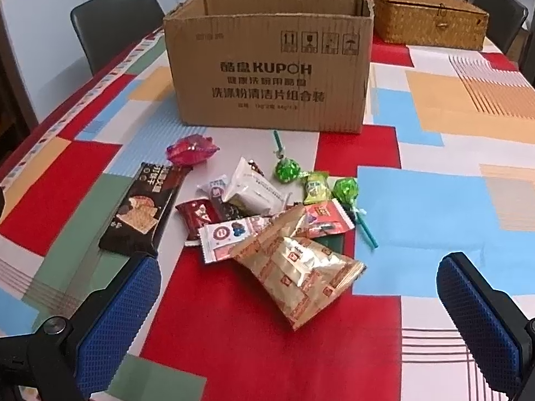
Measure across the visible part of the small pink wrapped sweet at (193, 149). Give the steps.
Real size ≈ 5.3 cm
Edges: (167, 160), (213, 142)
Apparent size = √((213 - 167)² + (160 - 142)²) = 49 px
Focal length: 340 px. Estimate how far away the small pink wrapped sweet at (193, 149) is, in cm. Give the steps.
Distance = focal length × real size / apparent size = 340 × 5.3 / 49 = 36.8 cm
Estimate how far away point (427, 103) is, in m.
0.474
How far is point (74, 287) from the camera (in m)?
0.238
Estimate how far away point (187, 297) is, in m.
0.243
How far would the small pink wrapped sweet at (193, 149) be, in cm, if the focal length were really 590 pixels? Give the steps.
Distance = focal length × real size / apparent size = 590 × 5.3 / 49 = 63.8 cm
